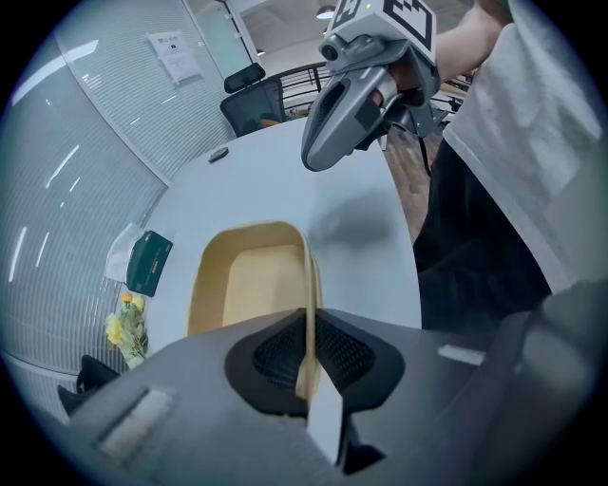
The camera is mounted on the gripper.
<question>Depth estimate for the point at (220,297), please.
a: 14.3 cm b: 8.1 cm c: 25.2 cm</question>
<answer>a: 14.3 cm</answer>
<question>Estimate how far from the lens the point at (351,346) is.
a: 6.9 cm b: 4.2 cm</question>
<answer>a: 6.9 cm</answer>
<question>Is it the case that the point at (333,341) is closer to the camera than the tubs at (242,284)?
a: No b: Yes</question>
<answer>b: Yes</answer>
